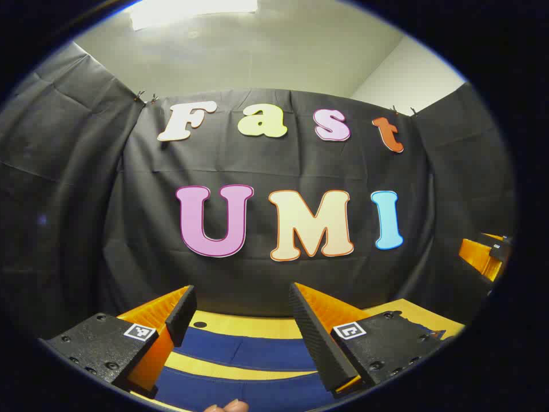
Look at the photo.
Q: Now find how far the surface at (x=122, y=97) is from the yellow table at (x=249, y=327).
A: They're about 1520 millimeters apart.
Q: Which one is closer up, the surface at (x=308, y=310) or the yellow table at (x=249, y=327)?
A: The surface at (x=308, y=310) is closer.
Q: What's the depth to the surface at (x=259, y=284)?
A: It's roughly 659 millimeters from the lens.
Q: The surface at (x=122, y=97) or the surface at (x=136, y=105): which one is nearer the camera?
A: The surface at (x=122, y=97), by the look of it.
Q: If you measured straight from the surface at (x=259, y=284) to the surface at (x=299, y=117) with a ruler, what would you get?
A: About 905 millimeters apart.
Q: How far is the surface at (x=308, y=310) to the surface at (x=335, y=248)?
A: They're about 653 millimeters apart.
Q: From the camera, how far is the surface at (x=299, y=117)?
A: Roughly 842 millimeters from the viewpoint.
